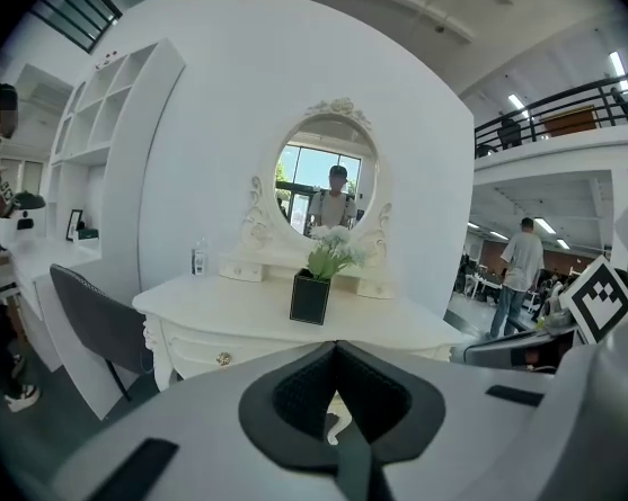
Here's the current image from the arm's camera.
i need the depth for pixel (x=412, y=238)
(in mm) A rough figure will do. About 764 millimeters
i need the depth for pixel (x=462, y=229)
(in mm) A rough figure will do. About 808 millimeters
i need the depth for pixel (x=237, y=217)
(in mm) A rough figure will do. About 704 millimeters
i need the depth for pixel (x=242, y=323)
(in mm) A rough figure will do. About 367 millimeters
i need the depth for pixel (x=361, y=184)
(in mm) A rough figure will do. About 742 millimeters
